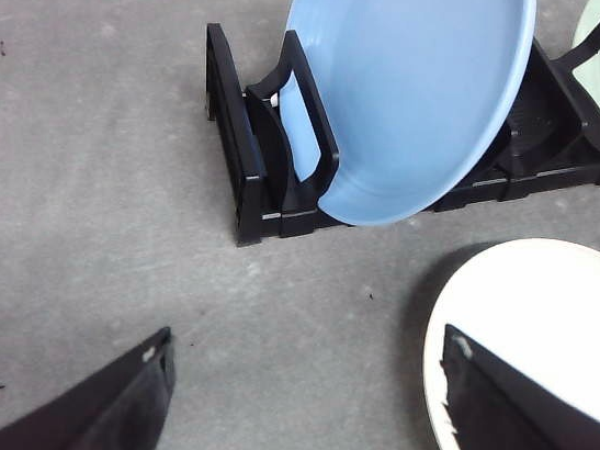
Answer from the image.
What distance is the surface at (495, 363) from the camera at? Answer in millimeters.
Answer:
Around 105 millimeters.
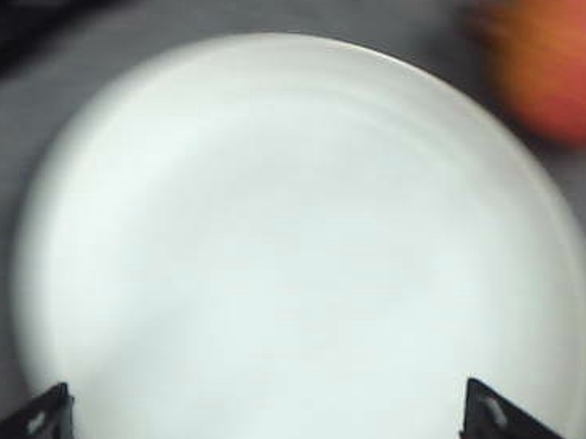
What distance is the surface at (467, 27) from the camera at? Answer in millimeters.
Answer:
Around 346 millimeters.
